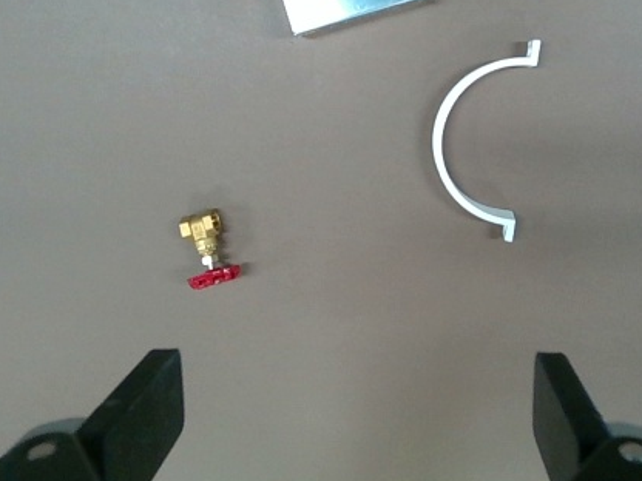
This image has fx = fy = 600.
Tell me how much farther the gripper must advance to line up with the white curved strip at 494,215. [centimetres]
43.0 centimetres forward.
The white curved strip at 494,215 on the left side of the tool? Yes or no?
no
